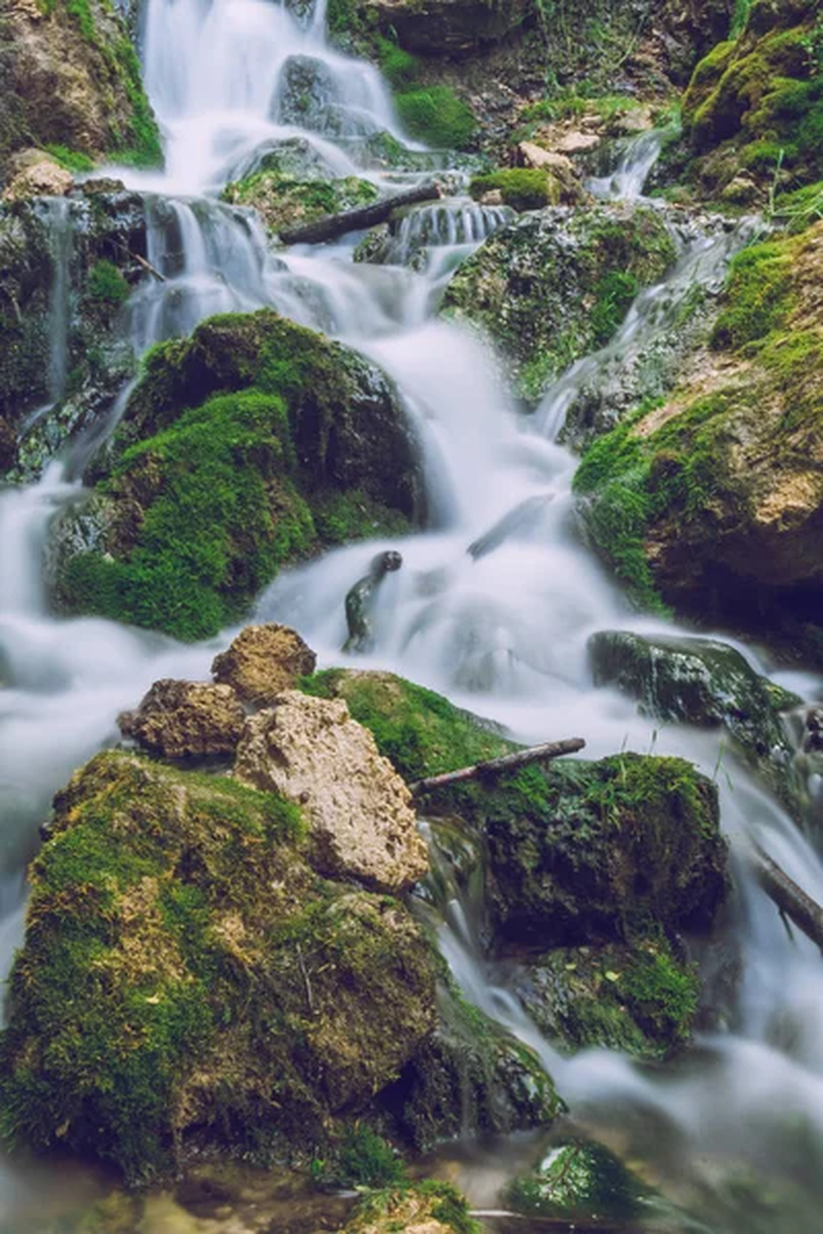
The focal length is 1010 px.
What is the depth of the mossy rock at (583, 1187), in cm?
268.9
